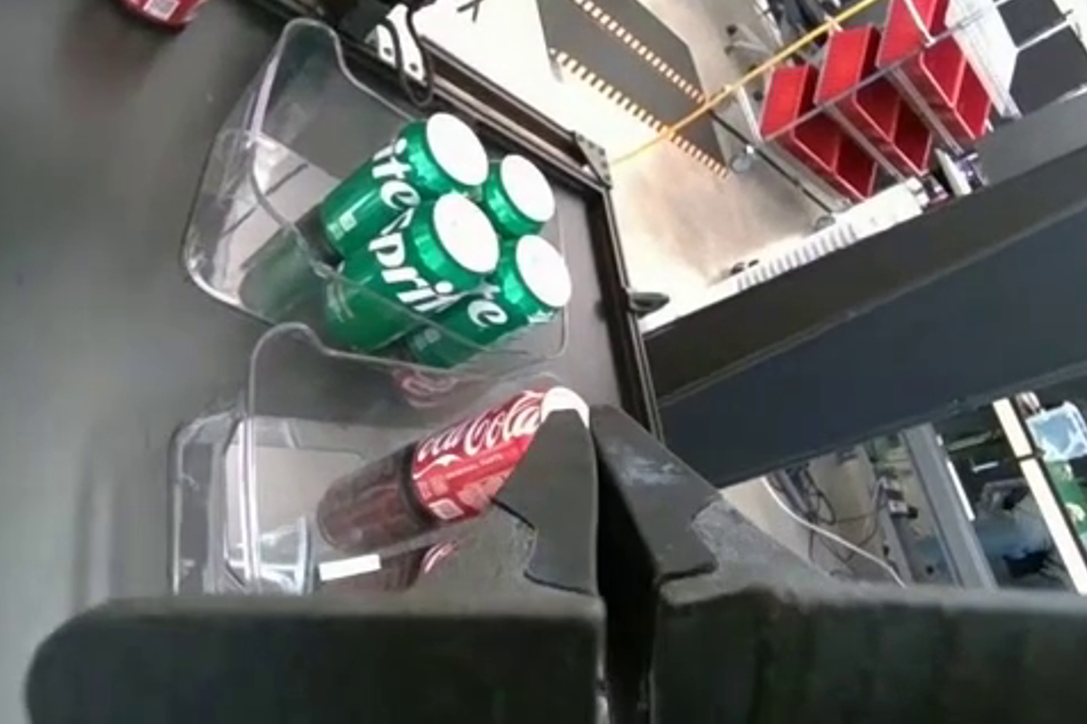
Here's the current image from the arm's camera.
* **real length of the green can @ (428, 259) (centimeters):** 13.8
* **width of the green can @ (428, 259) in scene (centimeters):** 6.1
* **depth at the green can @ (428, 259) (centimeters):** 45.1
